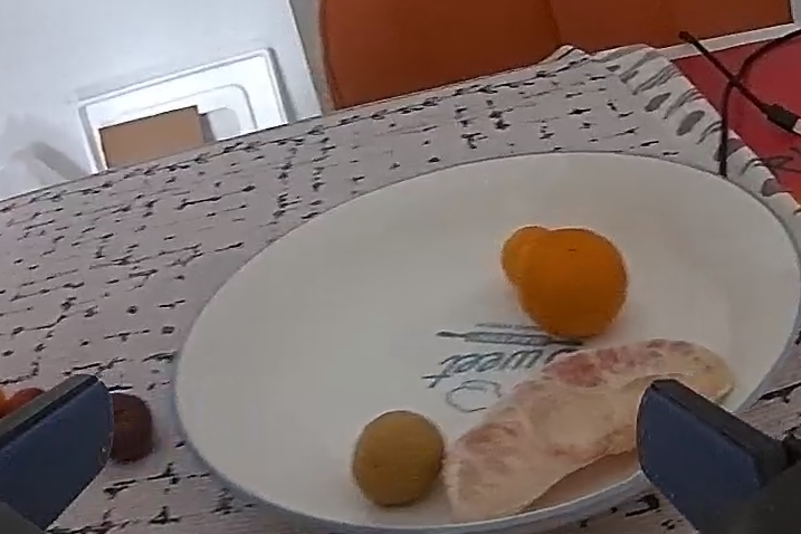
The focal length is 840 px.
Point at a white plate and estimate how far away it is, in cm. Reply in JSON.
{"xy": [380, 306], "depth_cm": 32.8}
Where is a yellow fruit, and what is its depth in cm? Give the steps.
Position in the image: (399, 453)
Endpoints: (352, 459), (442, 459)
Size in the image = 442 - 352 = 90 px
True size ≈ 2.6 cm
Depth = focal length * true size / size in the image = 840 * 2.6 / 90 = 24.3 cm
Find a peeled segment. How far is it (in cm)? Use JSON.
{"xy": [572, 417], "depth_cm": 22.1}
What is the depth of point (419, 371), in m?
0.29
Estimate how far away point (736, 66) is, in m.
0.50
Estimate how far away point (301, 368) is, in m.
0.30
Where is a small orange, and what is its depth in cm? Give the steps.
Position in the image: (572, 272)
Endpoints: (515, 284), (627, 284)
Size in the image = 627 - 515 = 112 px
True size ≈ 3.9 cm
Depth = focal length * true size / size in the image = 840 * 3.9 / 112 = 29.2 cm
